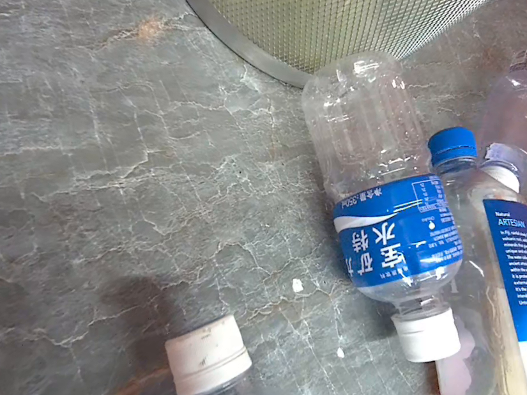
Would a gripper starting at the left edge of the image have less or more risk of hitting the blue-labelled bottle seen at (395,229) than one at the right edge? less
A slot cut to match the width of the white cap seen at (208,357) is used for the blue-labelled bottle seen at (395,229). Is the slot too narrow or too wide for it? too narrow
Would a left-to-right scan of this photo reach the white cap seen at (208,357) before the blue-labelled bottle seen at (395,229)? yes
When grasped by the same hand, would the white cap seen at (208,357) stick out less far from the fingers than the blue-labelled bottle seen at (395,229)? yes
